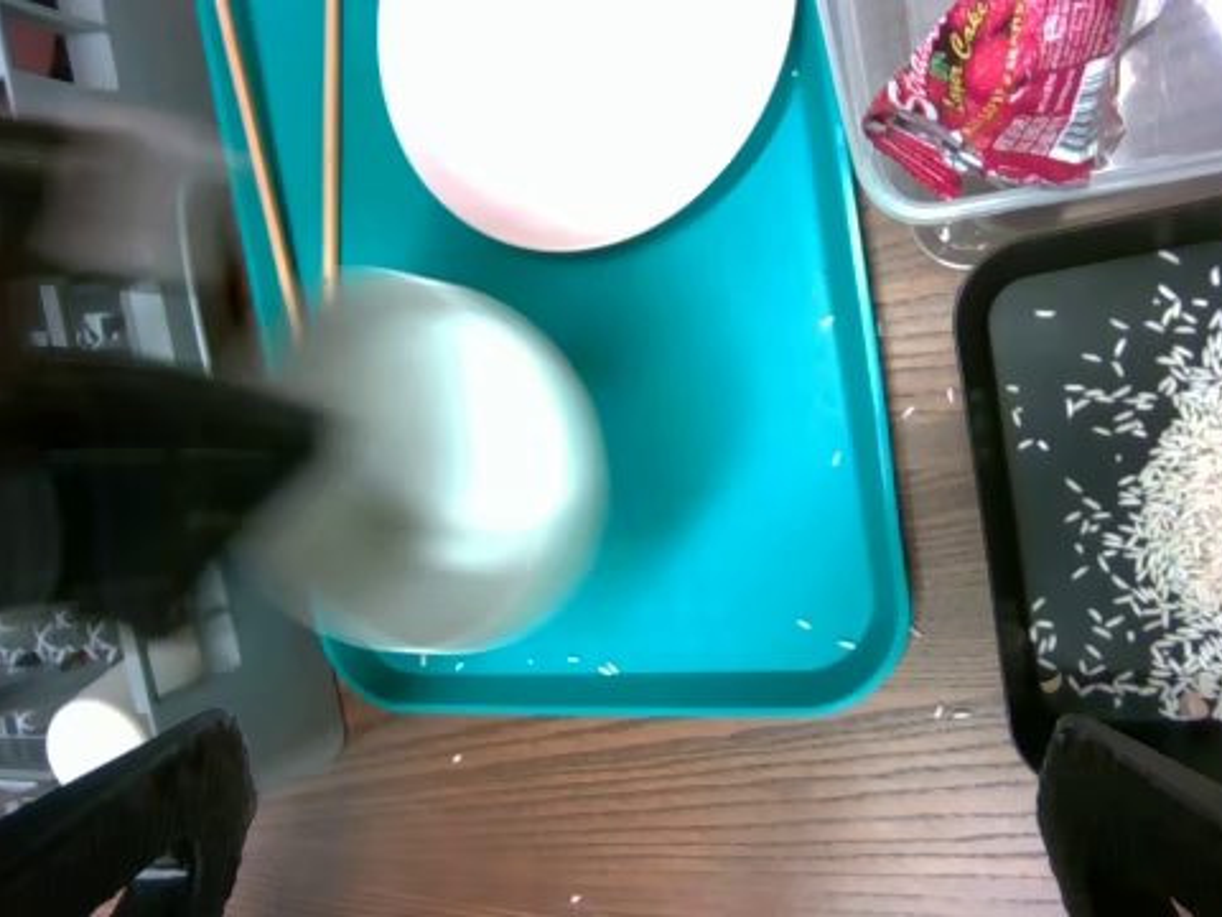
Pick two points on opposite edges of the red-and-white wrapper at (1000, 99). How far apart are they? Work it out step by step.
Real size ≈ 5.4 cm
Edge pixels: (877, 99), (1111, 99)
Apparent size = 1111 - 877 = 234 px
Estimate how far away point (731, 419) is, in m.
0.343
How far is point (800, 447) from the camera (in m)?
0.333
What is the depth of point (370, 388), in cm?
26.0
